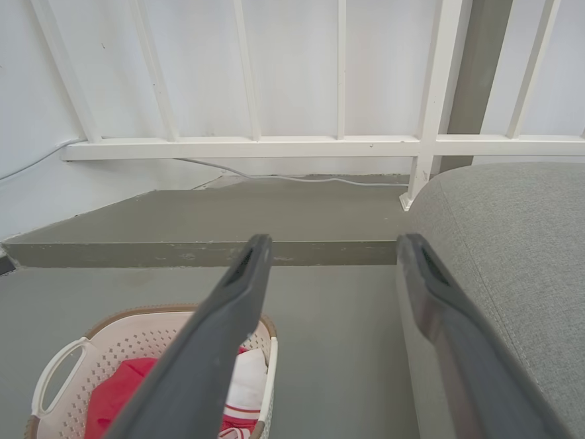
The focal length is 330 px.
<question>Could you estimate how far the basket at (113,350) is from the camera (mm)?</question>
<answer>~516 millimeters.</answer>
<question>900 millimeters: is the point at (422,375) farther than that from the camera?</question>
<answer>No.</answer>
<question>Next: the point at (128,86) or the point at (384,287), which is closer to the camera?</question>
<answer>The point at (384,287).</answer>
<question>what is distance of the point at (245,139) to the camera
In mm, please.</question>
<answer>~758 millimeters.</answer>
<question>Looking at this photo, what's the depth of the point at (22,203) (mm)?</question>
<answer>~794 millimeters.</answer>
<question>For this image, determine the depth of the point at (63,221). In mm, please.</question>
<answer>~865 millimeters.</answer>
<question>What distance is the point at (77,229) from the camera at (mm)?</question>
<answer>~832 millimeters.</answer>
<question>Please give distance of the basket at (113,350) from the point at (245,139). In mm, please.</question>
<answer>~483 millimeters.</answer>
